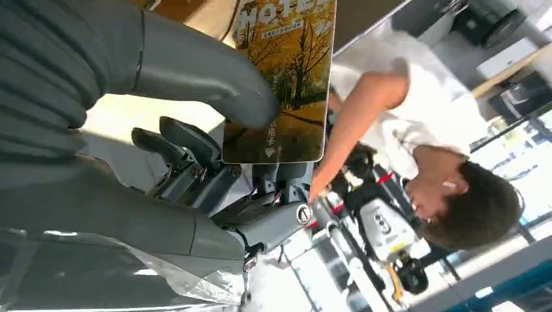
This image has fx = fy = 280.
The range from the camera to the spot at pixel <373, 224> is 1.67 m.
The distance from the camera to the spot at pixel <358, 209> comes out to 1.74 m.
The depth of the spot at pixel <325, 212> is 1.83 m.
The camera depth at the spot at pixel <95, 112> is 0.49 m.
